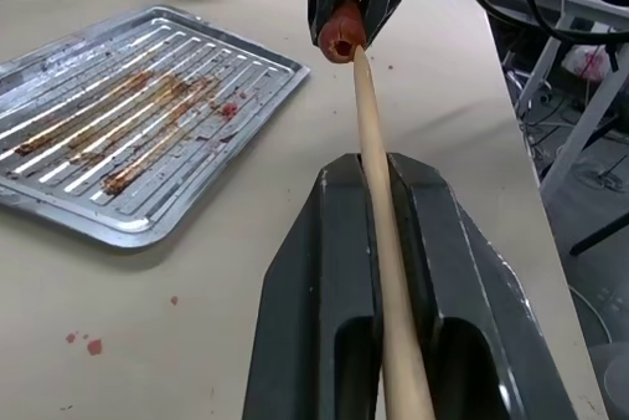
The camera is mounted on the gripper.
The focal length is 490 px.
Prompt: What's the depth of the sausage in this frame?
Response: 16.7 cm

Prompt: Grasp planning: width of the sausage?
Response: 1.5 cm

